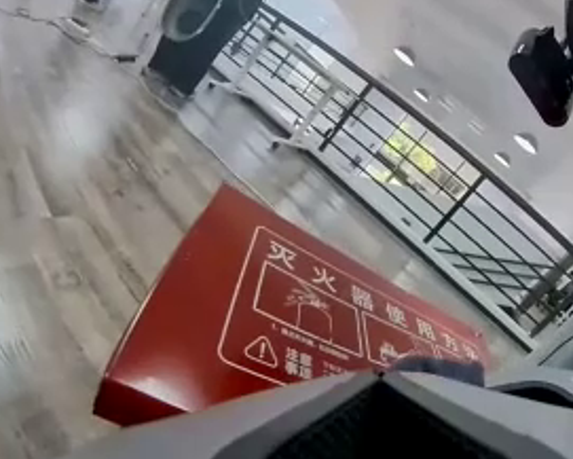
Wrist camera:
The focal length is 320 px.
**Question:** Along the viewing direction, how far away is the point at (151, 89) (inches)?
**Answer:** 78.8 inches.

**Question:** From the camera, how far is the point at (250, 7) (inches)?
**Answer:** Estimated at 75.2 inches.

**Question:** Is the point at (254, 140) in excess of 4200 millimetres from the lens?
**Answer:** No.

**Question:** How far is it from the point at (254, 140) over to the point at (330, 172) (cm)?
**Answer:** I'd say 97.7 centimetres.

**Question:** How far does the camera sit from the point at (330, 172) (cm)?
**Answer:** Somewhere near 321.4 centimetres.

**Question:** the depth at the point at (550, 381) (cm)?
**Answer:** Around 14.1 centimetres.

